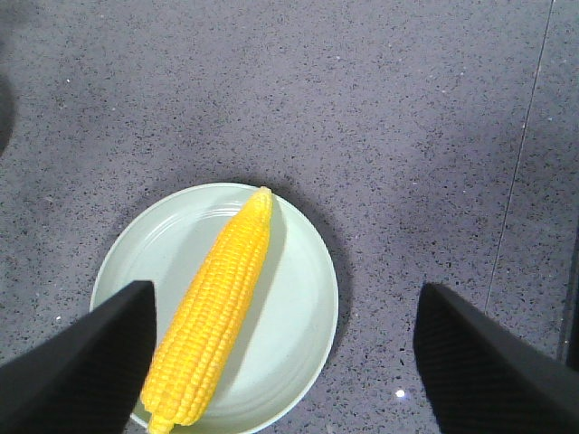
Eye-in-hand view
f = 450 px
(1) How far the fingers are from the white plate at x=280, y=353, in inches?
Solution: Approximately 9.4 in.
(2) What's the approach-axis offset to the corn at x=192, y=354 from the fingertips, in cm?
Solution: Around 15.1 cm forward.
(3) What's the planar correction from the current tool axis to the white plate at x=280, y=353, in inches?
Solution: You'd move 0.2 in left and 6.3 in down.
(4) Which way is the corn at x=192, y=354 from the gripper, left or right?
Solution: Left!
